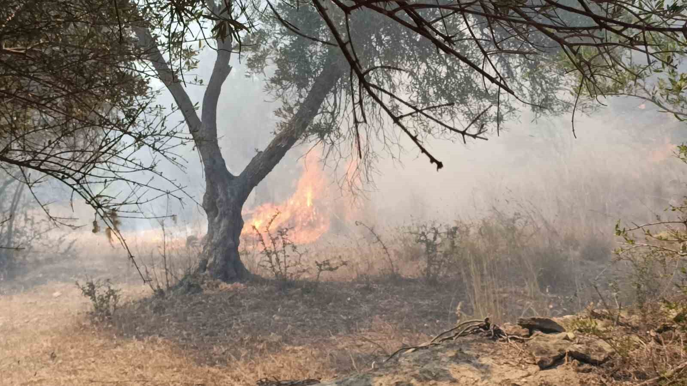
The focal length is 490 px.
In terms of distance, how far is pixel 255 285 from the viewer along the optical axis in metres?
8.73

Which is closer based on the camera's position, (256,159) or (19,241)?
(256,159)

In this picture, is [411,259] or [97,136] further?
[411,259]

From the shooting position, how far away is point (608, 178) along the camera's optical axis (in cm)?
1702

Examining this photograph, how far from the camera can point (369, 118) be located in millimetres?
11367

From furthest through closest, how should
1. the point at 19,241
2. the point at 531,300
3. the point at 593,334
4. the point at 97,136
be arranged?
the point at 19,241
the point at 531,300
the point at 97,136
the point at 593,334

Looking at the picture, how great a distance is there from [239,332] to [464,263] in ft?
13.8

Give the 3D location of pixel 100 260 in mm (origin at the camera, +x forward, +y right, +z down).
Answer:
(15227, -7594, 2129)

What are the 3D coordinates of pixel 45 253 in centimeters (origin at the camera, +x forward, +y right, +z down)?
(1591, -973, 197)

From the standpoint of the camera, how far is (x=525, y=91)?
2144cm

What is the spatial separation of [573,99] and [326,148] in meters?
18.4

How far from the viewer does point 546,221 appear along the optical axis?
10.4m

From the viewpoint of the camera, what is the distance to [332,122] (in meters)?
9.11

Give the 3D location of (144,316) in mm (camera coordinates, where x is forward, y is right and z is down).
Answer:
(7367, -3005, 1868)

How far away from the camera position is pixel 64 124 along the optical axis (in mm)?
2578

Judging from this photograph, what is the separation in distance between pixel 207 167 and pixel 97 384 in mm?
5115

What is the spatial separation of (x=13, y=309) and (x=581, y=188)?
15.6 meters

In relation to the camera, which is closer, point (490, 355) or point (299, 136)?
point (490, 355)

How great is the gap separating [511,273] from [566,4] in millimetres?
5884

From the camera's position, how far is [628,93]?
4.21 metres

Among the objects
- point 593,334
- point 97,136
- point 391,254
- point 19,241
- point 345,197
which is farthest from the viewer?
point 345,197

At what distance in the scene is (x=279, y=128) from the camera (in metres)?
9.58

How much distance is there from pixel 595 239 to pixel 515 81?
11.8 ft
